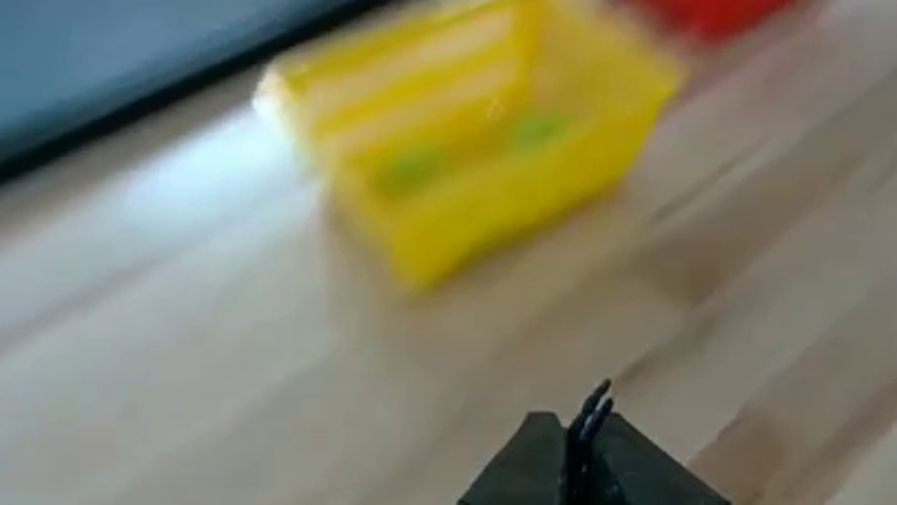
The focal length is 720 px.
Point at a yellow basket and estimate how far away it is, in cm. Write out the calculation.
Position in the image: (472, 111)
Edges: (431, 7), (545, 223)
Apparent size = √((545 - 431)² + (223 - 7)²) = 244 px
Actual size ≈ 11.7 cm
Distance from the camera = focal length × actual size / apparent size = 720 × 11.7 / 244 = 34.5 cm
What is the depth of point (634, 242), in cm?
32.9
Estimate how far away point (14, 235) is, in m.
0.332
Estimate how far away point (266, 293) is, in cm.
31.2
